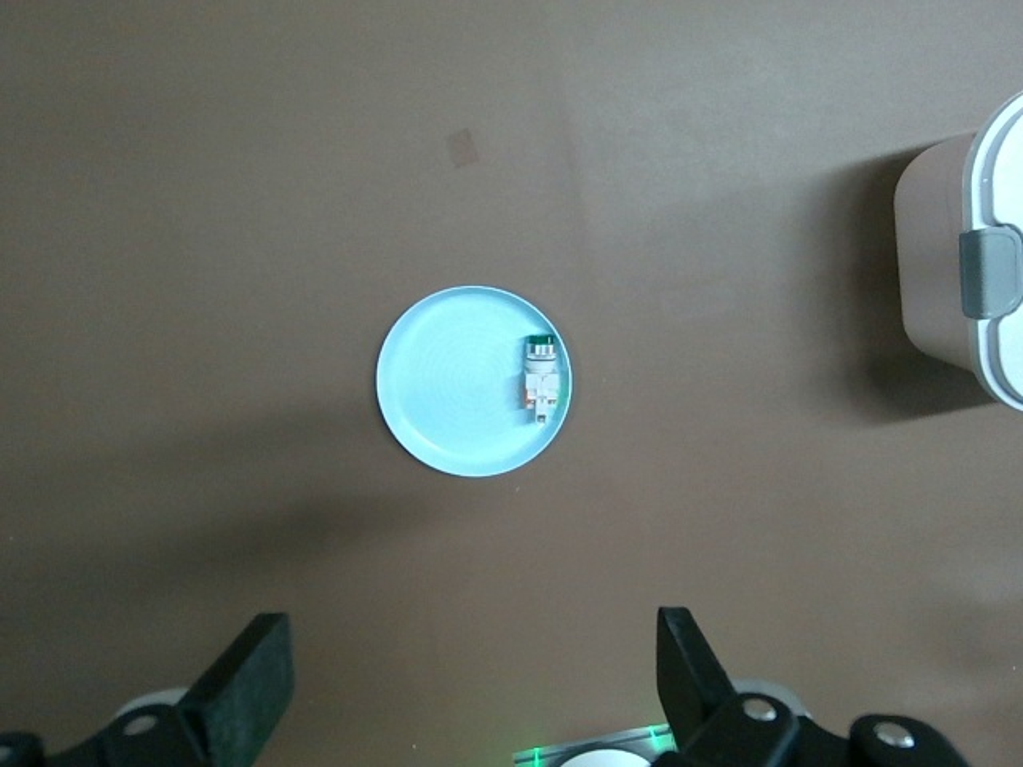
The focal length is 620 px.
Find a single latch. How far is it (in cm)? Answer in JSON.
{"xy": [967, 264], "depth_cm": 44.6}
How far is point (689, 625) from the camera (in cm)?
13.5
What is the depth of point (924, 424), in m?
0.619
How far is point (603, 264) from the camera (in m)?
0.582
